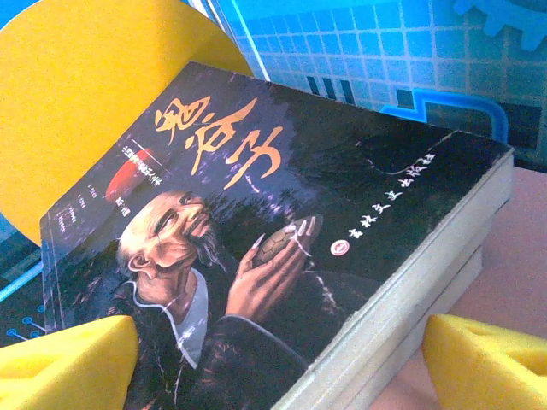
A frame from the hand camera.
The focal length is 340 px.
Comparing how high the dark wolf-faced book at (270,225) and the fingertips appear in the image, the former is higher.
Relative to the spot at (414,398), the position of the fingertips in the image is higher.
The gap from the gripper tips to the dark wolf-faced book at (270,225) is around 4 centimetres.
